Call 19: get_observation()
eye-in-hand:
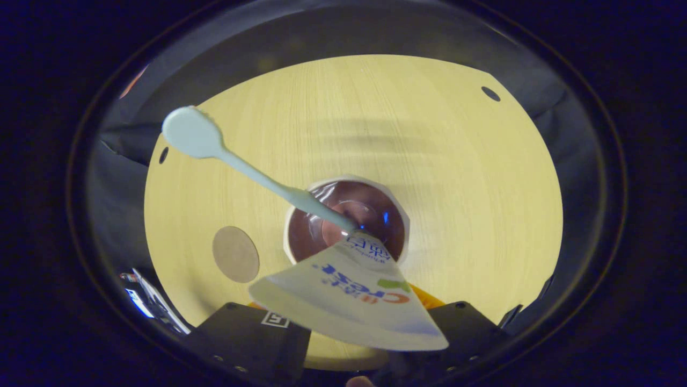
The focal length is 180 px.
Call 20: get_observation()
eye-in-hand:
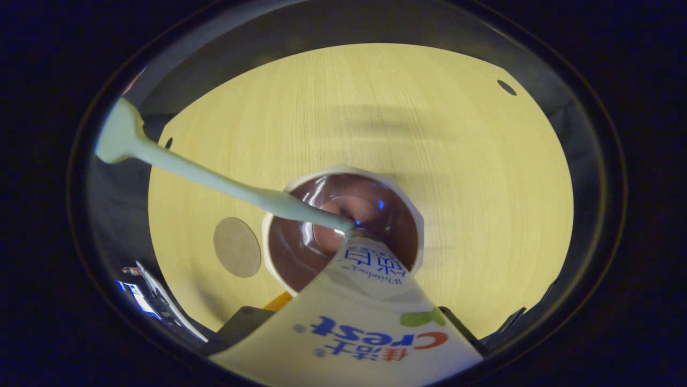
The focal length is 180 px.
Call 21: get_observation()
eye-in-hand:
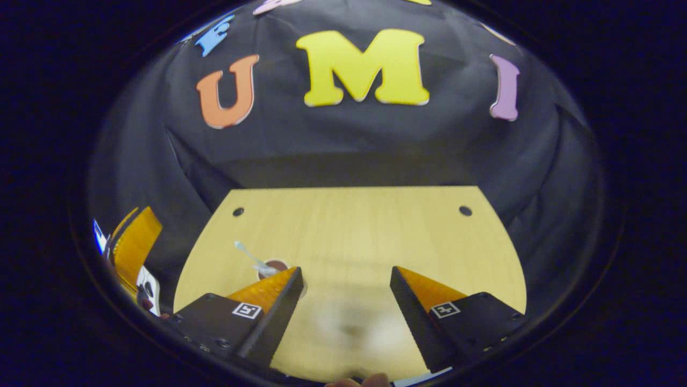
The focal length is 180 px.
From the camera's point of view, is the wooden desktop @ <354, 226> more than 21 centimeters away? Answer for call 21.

Yep.

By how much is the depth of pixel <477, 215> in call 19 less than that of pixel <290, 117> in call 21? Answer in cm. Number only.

26.3

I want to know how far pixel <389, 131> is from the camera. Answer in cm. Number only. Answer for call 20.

18.7

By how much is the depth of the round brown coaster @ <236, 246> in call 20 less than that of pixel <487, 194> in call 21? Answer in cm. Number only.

38.0

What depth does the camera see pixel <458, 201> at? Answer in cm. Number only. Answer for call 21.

54.6

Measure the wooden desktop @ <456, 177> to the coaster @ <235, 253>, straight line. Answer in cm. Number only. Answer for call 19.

34.0

